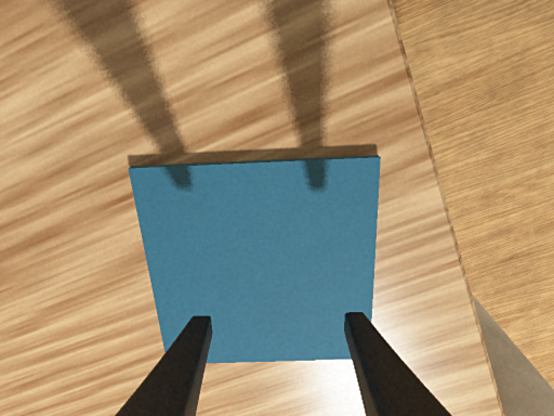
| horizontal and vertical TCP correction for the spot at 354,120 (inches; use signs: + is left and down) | [-1.1, -2.2] |
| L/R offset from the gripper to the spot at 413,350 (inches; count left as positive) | -2.4 |
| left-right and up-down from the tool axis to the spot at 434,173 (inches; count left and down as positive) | [-2.3, -1.4] |
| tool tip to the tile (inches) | 1.4 |
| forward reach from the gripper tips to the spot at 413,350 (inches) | 1.4 |
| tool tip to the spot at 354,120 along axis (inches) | 1.5 |
